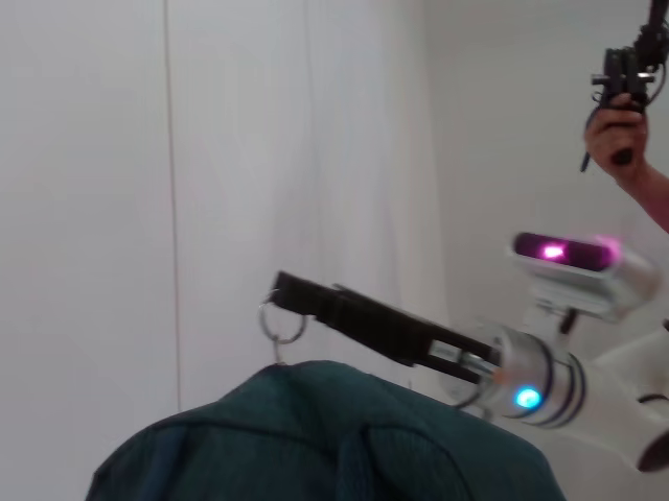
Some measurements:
Operator: How much distance separates the camera from pixel (212, 310)?
1) 74.2 cm
2) 19.0 cm
3) 30.0 cm
4) 47.2 cm
Robot: 1)
Operator: Please compute the straight-line distance between pixel (317, 134) and pixel (162, 353).
1) 51.6 cm
2) 33.1 cm
Robot: 1)
Operator: Tell me how far it is between pixel (37, 22) and pixel (540, 105).
1) 184.3 cm
2) 88.3 cm
3) 127.5 cm
Robot: 3)
Operator: Please verify whether the lens is less than 61 cm from pixel (373, 258).
1) Yes
2) No
Robot: 2)
Operator: From this vantage point, how far off is pixel (162, 353)?
1) 66.0 cm
2) 132.0 cm
Robot: 1)
Operator: Let me know the depth of pixel (37, 22).
1) 94.2 cm
2) 155.6 cm
3) 57.0 cm
4) 34.5 cm
Robot: 3)
Operator: Please determine whether pixel (263, 51) is closer to the camera than pixel (540, 105).
1) No
2) Yes
Robot: 2)
